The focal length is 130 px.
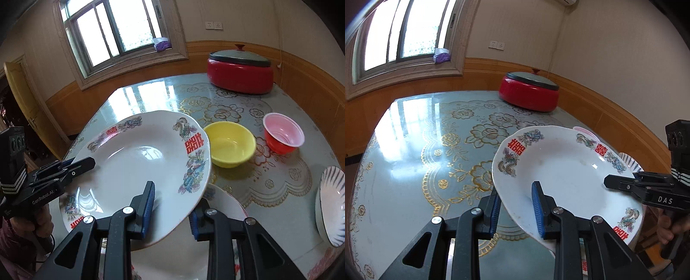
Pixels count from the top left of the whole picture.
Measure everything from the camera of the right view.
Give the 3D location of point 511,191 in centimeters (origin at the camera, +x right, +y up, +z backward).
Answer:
(-0.5, -3.7, -11.6)

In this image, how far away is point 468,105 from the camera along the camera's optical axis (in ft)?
1.696

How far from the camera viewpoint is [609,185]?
14.3 cm

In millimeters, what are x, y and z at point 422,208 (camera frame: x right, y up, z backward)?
(-162, -99, -168)

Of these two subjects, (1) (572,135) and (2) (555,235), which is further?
(1) (572,135)

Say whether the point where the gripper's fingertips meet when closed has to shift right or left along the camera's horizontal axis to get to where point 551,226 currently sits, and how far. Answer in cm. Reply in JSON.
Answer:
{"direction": "right", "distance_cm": 2.1}

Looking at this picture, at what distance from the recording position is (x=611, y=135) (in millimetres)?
1087

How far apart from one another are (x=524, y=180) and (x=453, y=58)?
1.314 metres

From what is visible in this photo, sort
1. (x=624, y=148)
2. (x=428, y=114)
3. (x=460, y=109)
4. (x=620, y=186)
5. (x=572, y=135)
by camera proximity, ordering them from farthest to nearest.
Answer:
(x=624, y=148) > (x=460, y=109) > (x=428, y=114) > (x=572, y=135) > (x=620, y=186)

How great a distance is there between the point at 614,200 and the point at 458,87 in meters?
1.408

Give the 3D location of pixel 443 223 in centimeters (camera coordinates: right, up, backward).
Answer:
(-4.5, -4.5, -6.4)

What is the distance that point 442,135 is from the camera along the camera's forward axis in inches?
12.88

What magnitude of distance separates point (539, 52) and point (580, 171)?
1.668 m

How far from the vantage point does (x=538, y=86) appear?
1.783ft

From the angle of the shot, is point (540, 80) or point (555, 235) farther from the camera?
point (540, 80)

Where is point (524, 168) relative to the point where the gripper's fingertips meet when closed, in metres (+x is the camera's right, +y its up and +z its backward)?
(0.009, 0.014, -0.020)

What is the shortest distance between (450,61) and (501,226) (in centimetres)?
133.8

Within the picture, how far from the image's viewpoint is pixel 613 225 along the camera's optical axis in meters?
0.112

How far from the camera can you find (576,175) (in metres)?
0.169

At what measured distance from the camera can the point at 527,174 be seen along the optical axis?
0.149 meters

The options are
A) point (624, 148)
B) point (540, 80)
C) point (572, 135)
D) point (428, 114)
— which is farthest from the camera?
point (624, 148)

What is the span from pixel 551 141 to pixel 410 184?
27.0 cm

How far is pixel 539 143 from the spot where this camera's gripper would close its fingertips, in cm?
7.0

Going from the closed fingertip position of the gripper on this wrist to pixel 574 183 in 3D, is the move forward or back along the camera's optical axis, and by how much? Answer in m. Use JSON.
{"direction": "forward", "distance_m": 0.030}

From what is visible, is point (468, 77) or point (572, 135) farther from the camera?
point (468, 77)

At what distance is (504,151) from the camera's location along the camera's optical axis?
5.89 inches

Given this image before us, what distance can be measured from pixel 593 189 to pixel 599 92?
137.0cm
